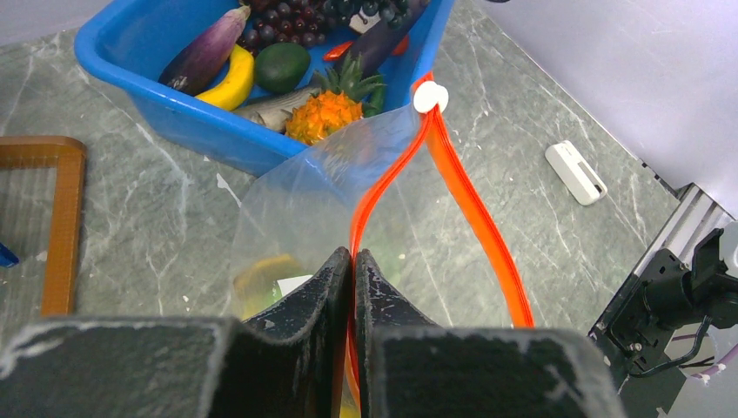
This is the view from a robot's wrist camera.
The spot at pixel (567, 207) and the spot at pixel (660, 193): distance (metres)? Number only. 0.21
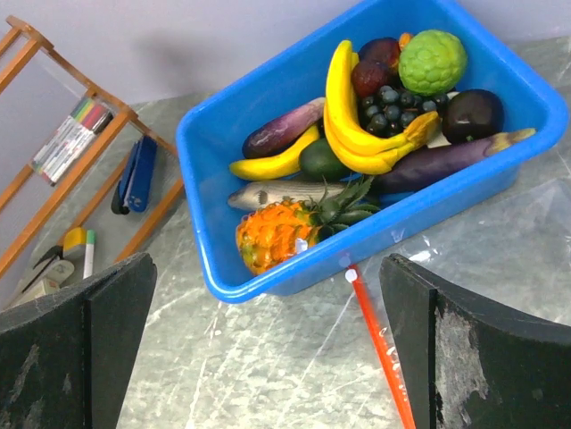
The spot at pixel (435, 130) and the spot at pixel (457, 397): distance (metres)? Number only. 0.41
